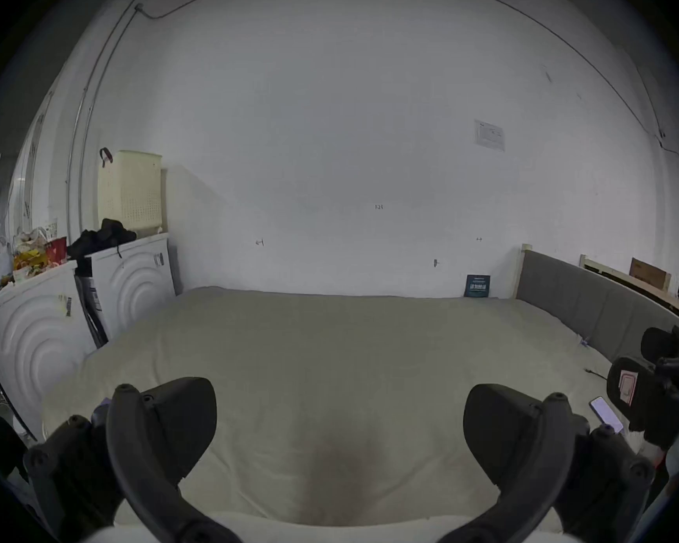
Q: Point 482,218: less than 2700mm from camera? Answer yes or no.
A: yes
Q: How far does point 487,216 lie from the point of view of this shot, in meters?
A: 1.073
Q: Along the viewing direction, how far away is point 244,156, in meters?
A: 1.059
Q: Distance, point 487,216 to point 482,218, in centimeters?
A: 4.1
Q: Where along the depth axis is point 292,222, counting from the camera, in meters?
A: 1.144
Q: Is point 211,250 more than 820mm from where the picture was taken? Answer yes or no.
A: yes
